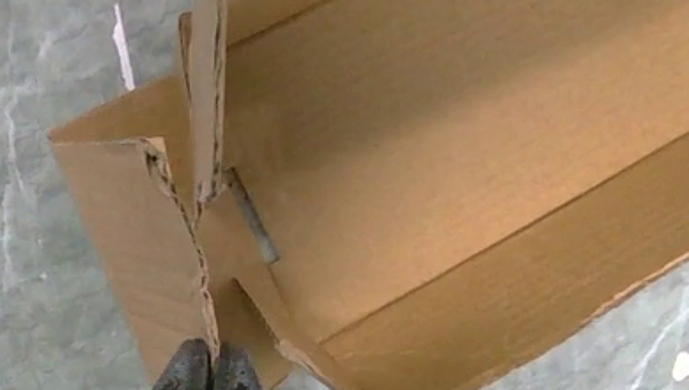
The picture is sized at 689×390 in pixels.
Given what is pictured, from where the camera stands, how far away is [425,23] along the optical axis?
0.741 ft

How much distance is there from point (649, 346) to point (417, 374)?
115 millimetres

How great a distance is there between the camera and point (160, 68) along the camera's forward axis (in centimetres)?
20.7

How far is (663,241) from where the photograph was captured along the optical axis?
218 millimetres

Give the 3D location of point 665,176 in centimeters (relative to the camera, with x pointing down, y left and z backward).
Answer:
(-0.5, -9.5, -24.3)

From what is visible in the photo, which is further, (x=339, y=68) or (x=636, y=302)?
(x=636, y=302)

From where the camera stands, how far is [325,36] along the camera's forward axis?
217 millimetres

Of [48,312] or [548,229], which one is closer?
[48,312]

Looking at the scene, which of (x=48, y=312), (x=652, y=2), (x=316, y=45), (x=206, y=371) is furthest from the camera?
(x=652, y=2)

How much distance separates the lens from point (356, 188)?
220mm

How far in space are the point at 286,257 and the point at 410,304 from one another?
3.9 cm

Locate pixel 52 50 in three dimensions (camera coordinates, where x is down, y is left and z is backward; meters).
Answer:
(-0.038, 0.076, -0.196)

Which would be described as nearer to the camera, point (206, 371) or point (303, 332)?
point (206, 371)

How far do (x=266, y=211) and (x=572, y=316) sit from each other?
85mm

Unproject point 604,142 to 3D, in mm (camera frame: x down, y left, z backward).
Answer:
(-15, -78, -247)

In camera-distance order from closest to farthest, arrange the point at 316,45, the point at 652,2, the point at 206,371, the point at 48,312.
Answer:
the point at 206,371 < the point at 48,312 < the point at 316,45 < the point at 652,2

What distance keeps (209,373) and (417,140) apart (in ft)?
0.40

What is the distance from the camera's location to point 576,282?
0.698 ft

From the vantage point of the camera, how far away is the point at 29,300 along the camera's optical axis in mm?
193

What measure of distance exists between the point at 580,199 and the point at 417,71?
0.07 metres

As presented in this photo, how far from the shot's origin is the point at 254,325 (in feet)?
0.66

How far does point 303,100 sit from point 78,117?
0.201 ft

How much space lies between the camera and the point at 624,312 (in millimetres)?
269
